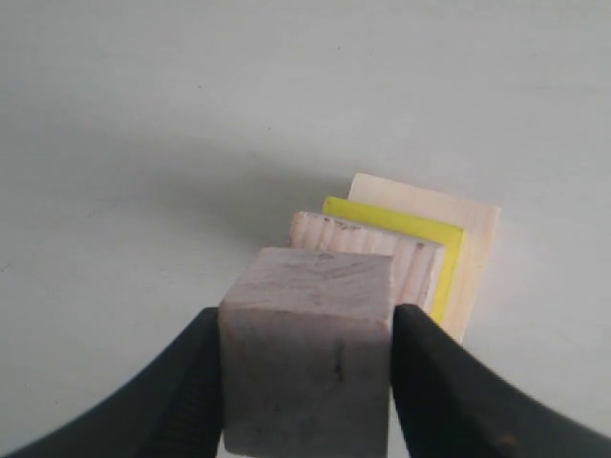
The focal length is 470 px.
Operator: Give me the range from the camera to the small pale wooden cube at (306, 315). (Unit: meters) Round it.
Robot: 0.10
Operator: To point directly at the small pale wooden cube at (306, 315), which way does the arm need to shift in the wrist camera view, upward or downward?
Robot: up
